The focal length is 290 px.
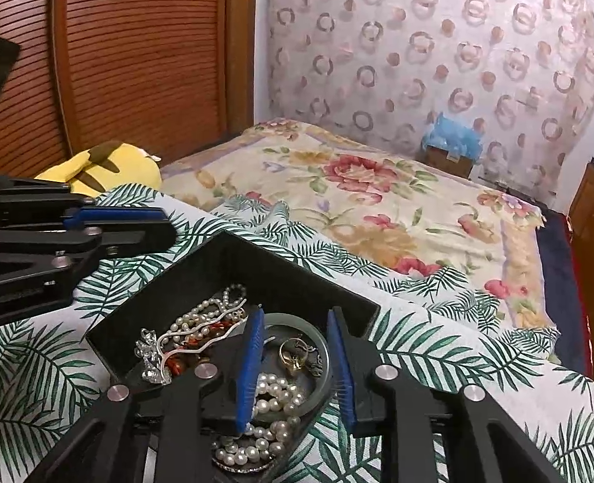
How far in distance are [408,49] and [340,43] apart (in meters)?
0.453

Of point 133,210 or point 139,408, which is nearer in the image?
point 139,408

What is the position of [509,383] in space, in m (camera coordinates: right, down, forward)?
(0.168, 0.112, 0.165)

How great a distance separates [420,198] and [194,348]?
37.46 inches

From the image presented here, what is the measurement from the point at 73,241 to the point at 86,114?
0.868 m

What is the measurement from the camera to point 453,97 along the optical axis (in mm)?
1490

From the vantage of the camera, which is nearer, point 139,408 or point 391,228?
point 139,408

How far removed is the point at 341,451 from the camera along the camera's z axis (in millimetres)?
143

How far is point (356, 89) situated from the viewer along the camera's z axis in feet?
5.766

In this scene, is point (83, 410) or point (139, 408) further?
point (83, 410)

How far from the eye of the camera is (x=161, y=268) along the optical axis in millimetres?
260

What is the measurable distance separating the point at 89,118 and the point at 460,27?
76.00 inches

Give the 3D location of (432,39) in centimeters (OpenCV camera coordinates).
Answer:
(83.1, -124.3, 133.7)

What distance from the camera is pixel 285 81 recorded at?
6.448ft

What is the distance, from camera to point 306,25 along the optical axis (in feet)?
5.331

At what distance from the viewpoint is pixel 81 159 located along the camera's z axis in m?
0.531

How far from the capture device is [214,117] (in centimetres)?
118.3
